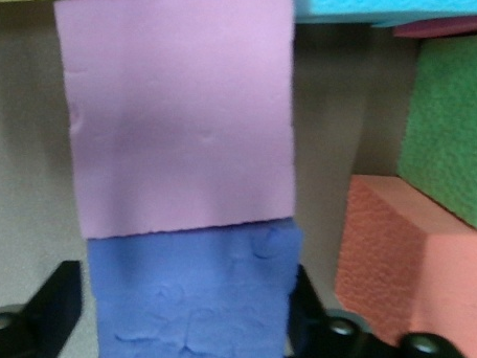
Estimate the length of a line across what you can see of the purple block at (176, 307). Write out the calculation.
Actual size ≈ 5.6 cm
Opposite edges: (97, 313), (289, 300)
Apparent size = √((289 - 97)² + (313 - 300)²) = 192 px
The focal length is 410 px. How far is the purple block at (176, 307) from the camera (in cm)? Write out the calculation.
Depth = focal length · actual size / apparent size = 410 · 5.6 / 192 = 12.0 cm
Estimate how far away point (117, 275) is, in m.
0.112
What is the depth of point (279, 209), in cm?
11.3
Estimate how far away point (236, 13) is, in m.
0.100
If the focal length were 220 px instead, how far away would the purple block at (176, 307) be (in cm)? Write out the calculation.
Depth = focal length · actual size / apparent size = 220 · 5.6 / 192 = 6.4 cm
